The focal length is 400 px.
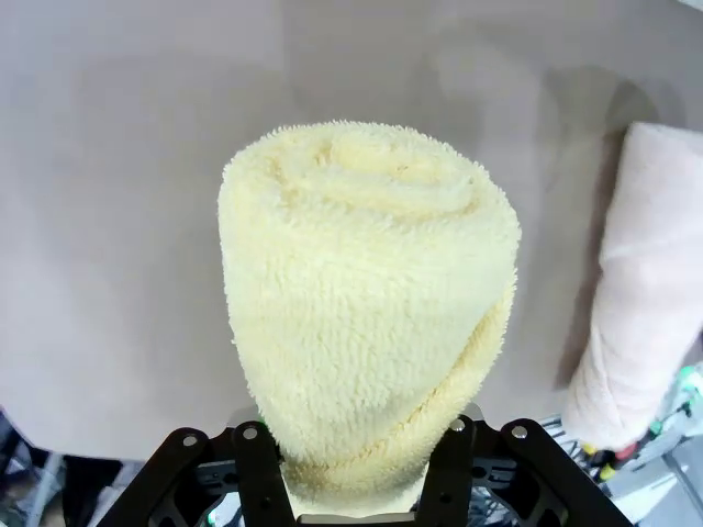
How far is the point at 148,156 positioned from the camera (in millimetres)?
166

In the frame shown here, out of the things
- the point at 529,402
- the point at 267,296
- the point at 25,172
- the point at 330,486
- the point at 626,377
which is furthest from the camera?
the point at 529,402

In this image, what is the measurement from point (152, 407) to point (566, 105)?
315mm

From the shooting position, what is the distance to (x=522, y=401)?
27.4 centimetres

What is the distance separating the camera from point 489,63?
0.525 feet

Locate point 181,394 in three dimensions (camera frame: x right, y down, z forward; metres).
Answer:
(-0.111, 0.083, 0.238)

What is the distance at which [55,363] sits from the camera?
0.716 feet

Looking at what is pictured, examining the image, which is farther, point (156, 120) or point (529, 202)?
point (529, 202)

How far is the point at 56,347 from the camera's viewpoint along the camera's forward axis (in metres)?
0.212

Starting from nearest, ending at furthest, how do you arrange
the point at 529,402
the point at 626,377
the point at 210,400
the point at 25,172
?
the point at 25,172 < the point at 626,377 < the point at 210,400 < the point at 529,402

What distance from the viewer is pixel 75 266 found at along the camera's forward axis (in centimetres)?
18.7

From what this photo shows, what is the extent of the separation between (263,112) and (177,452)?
5.43 inches

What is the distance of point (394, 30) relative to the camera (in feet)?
0.493

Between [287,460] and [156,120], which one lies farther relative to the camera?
[156,120]

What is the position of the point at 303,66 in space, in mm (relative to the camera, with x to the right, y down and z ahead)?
(-20, -87, 155)

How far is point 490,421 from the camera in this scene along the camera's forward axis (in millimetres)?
280

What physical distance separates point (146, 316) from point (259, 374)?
0.491 ft

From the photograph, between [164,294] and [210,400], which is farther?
[210,400]

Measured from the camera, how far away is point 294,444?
9.7 cm

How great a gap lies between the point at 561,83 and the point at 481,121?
0.050m

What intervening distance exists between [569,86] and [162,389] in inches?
11.79

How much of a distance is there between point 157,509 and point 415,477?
0.070m

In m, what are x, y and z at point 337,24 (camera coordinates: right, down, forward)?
(-0.006, -0.104, 0.147)
